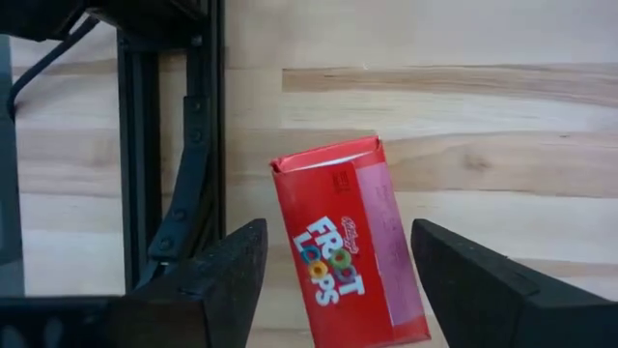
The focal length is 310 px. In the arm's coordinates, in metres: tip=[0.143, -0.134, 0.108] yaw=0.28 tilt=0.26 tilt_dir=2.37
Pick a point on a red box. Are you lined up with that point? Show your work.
Red box: at (361, 296)
Spot straight below the gripper: (340, 231)
Offset right in the image ≈ 0.007 m
Offset up in the image ≈ -0.023 m
Image right, in the arm's axes = (cos(yaw), sin(yaw)) = (cos(0.28), sin(0.28)) = (0.961, 0.276)
Image up, in the arm's axes = (-sin(yaw), cos(yaw)) = (-0.276, 0.961)
Move = offset right × image right + offset up × image up = 0.007 × (0.961, 0.276) + (-0.023) × (-0.276, 0.961) = (0.013, -0.020) m
Target = tip + move = (0.143, -0.134) + (0.013, -0.020) = (0.156, -0.154) m
Length of the move = √(0.013² + (-0.020)²) = 0.024 m
Lined up (within 0.02 m)? 0.024 ≥ 0.02, so no
